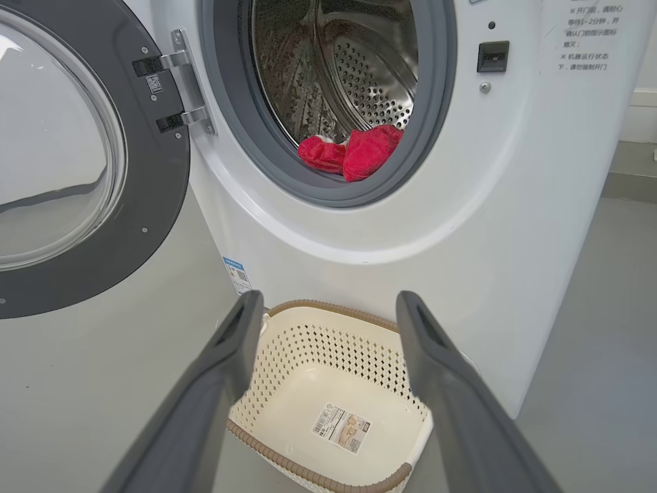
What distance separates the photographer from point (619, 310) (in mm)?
553

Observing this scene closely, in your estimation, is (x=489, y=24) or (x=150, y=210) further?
(x=150, y=210)

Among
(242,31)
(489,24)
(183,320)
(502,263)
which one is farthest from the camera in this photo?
(183,320)

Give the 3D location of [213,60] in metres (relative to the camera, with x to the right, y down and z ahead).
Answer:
(-0.149, -0.239, 0.422)

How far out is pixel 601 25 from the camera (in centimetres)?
20.1

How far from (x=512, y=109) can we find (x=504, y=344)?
0.847 ft

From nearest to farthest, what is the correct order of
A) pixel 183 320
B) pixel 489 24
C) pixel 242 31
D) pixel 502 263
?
1. pixel 489 24
2. pixel 502 263
3. pixel 242 31
4. pixel 183 320

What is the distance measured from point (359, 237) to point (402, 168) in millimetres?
120

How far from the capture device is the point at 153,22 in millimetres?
408

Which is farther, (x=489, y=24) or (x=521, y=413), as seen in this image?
(x=521, y=413)

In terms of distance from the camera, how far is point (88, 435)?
560 mm

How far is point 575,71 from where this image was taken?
8.68 inches

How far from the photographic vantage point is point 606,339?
20.47 inches

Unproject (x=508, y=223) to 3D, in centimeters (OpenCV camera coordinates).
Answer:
(16.0, -2.0, 30.5)

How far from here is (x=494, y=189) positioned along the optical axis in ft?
0.972

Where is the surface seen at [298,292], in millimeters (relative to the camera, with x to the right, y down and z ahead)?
(-54, 80, 576)

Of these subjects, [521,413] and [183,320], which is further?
[183,320]

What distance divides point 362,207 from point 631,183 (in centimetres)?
68.1

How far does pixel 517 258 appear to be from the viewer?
1.044 ft

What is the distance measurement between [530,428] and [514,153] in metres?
0.384

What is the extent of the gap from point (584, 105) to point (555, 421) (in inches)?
16.42

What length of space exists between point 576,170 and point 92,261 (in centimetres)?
55.4

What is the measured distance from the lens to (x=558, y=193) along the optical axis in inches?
10.54
